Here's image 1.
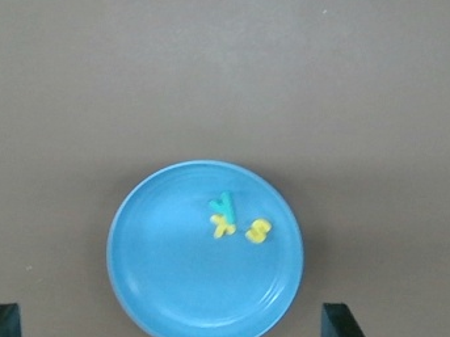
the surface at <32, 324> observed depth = 22 inches.
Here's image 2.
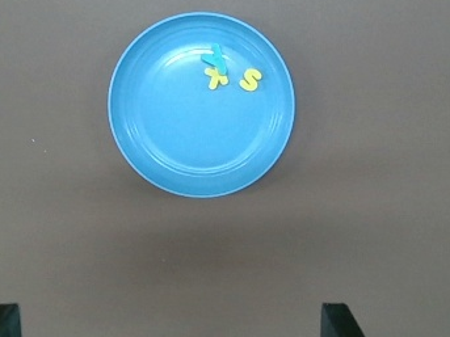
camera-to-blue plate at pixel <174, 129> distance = 22 inches.
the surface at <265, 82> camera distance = 21 inches.
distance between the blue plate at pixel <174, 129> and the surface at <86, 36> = 6 inches.
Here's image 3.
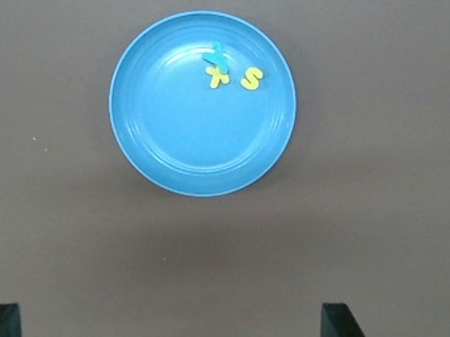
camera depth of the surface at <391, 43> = 21 inches.
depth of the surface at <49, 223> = 23 inches.
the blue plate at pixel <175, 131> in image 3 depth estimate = 22 inches.
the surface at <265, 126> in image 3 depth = 22 inches.
